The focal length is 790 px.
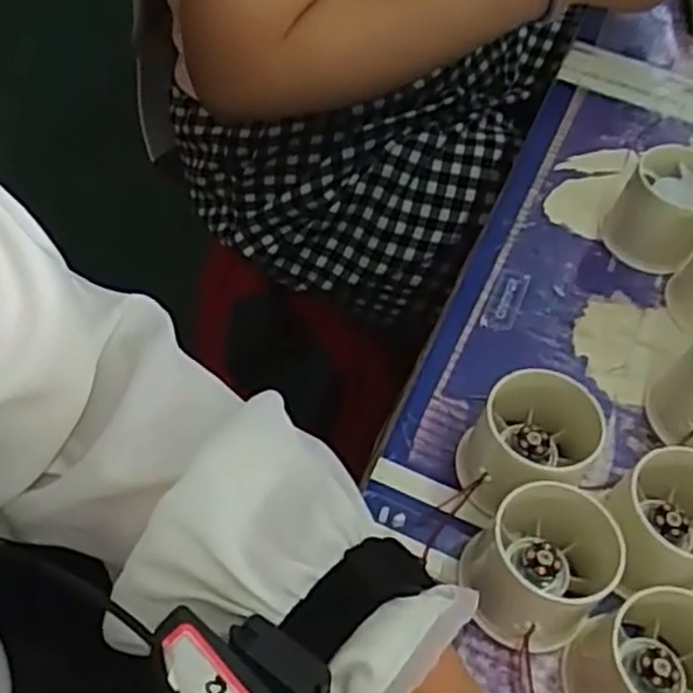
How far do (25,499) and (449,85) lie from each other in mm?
477

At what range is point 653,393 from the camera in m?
0.416

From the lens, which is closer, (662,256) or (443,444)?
(443,444)

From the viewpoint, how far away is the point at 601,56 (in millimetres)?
582

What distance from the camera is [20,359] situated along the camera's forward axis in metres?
0.288

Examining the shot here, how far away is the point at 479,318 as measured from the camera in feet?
1.425

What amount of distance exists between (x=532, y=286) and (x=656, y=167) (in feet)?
0.332

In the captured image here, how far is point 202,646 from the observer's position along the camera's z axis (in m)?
0.253

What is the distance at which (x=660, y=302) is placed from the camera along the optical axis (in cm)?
46.1

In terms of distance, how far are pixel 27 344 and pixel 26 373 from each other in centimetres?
1.1

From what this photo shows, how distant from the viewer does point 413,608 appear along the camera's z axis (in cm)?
27.8

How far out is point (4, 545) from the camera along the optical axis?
35.7 centimetres

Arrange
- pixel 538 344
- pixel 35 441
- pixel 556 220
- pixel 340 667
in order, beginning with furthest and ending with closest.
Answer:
1. pixel 556 220
2. pixel 538 344
3. pixel 35 441
4. pixel 340 667

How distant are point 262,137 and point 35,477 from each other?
37.8 centimetres

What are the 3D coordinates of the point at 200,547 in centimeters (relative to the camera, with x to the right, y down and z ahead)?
(-5.2, 7.1, 27.8)

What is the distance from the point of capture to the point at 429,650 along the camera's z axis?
0.263m

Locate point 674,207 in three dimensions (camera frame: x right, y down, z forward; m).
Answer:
(0.179, -0.076, 0.445)

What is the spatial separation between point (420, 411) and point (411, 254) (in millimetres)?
271

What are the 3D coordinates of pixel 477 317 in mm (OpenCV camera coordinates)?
(71, -16, 436)

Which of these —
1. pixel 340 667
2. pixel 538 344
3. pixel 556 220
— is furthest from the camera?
pixel 556 220

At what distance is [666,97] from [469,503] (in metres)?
0.351

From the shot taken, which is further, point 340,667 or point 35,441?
point 35,441

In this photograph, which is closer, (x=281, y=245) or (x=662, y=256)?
(x=662, y=256)
